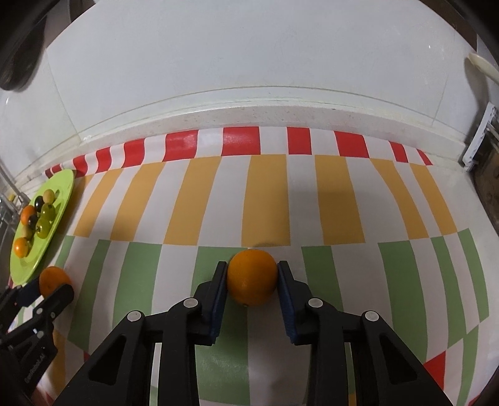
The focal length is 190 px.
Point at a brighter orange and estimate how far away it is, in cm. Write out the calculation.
Position in the image: (252, 272)
Opposite edges: (227, 277), (277, 277)
Apparent size = 277 − 227 = 50 px
Physical size ≈ 2.7 cm
Depth = focal length × physical size / apparent size = 190 × 2.7 / 50 = 10.3 cm
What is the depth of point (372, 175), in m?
0.18
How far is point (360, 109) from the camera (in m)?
0.18
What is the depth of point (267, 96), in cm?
18.9
